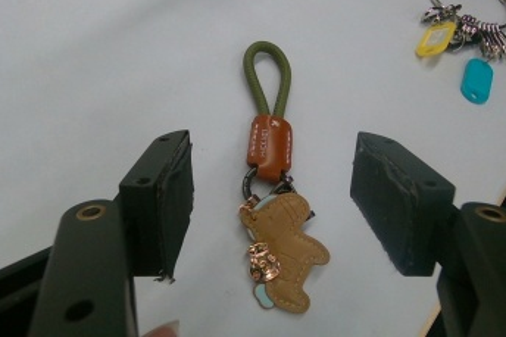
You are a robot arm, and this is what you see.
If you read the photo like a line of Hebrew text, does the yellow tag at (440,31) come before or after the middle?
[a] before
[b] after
a
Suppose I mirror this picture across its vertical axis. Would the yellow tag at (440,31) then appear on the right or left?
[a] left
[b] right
a
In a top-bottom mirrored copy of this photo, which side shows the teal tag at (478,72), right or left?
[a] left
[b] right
b
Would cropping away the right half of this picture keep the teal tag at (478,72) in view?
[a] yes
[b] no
b
